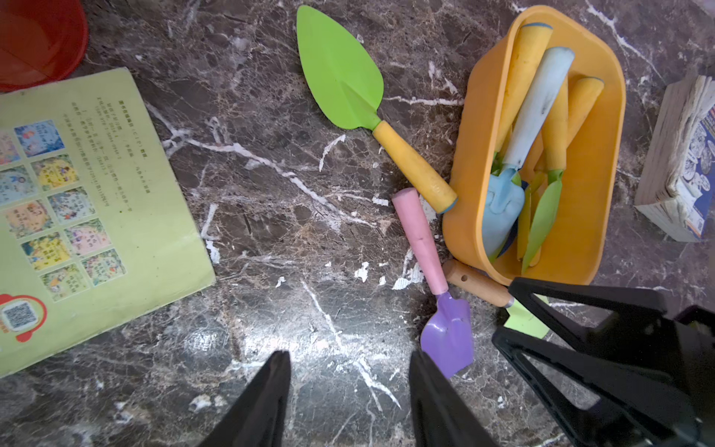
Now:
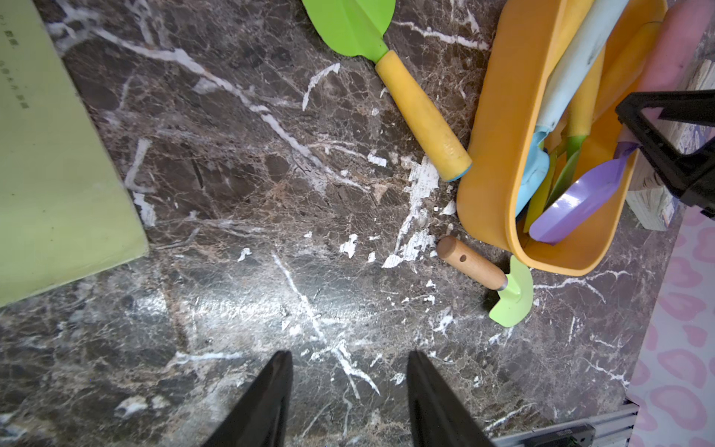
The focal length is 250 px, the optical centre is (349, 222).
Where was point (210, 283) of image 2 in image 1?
[256, 305]
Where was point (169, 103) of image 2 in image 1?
[229, 178]
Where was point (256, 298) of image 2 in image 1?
[289, 316]
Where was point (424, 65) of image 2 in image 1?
[412, 125]
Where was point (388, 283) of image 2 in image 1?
[399, 303]
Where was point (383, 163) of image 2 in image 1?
[386, 203]
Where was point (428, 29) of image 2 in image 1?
[413, 98]
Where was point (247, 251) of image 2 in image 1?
[282, 279]
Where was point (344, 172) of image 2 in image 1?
[354, 213]
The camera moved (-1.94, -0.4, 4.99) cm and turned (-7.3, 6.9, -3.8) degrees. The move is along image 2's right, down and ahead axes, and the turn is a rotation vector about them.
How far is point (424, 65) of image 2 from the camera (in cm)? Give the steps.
Match in image 1: (412, 125)
Lens distortion: small, but non-square pixels can throw off triangulation
Depth by eye ~ 21.0 cm
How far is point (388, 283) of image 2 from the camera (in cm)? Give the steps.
Match in image 1: (399, 303)
Lens distortion: small
Corrected for the turn = (399, 303) rotated by (7.3, -6.9, 3.8) degrees = (363, 270)
Shift in x = 363 - 388 = -25 px
Pixels from centre = 363 - 349 = 14 px
Depth = (focal length * move right - pixels from centre * move ahead) / shift = (250 * (-1.94) - 14 * 4.99) / (-25) = (-485 - 69.86) / (-25) = -554.86 / (-25) = 22.2 cm
